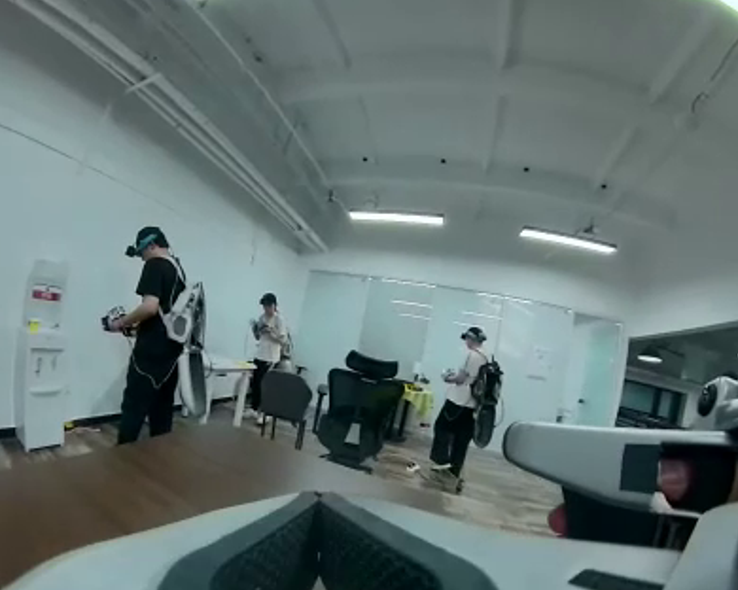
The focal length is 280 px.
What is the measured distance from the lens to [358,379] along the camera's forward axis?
177.5cm

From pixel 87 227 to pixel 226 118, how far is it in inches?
73.88

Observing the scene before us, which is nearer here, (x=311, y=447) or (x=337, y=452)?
(x=337, y=452)

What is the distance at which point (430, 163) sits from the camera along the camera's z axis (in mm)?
3876

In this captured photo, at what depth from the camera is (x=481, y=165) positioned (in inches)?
144.98

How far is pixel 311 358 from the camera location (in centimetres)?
472.1

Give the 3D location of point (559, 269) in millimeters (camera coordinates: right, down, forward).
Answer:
(3026, -491, 4370)

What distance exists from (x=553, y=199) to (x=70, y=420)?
5604mm

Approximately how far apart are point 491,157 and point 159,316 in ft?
12.846

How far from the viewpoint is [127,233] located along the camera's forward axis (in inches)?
76.11

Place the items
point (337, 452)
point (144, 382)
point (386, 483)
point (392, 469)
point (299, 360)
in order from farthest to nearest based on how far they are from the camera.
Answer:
point (299, 360) → point (392, 469) → point (337, 452) → point (144, 382) → point (386, 483)

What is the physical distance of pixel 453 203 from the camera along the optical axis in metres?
4.499

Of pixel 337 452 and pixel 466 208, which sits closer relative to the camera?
pixel 337 452

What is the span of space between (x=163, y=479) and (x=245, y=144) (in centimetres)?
356.1

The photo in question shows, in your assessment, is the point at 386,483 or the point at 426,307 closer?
the point at 386,483

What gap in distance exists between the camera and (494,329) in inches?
169.91

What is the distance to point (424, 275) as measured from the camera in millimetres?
4719

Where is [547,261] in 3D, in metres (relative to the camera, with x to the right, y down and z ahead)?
(2.848, -0.599, 4.427)

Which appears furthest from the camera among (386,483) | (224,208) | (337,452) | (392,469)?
(224,208)

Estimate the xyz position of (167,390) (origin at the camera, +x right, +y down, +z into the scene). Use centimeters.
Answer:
(-121.1, 54.6, 139.1)

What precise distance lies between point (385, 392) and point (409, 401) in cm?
227.8

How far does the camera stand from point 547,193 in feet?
11.518

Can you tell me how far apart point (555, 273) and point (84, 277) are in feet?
19.022
